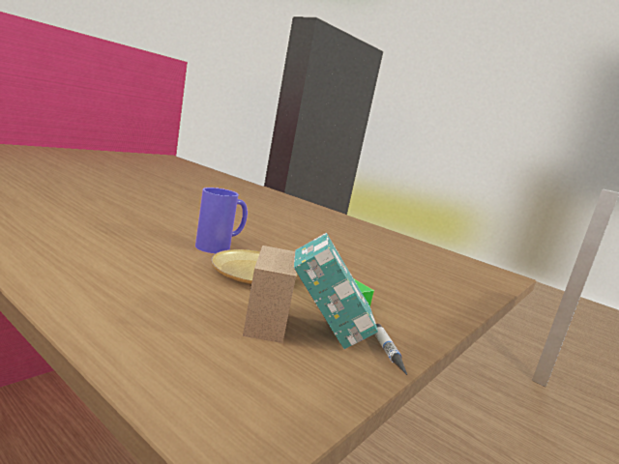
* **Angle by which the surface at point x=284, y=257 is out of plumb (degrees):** 90
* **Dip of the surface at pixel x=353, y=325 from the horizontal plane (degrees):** 90
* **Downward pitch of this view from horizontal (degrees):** 14
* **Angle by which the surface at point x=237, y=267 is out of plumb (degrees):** 90
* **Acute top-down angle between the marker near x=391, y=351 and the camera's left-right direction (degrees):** 80
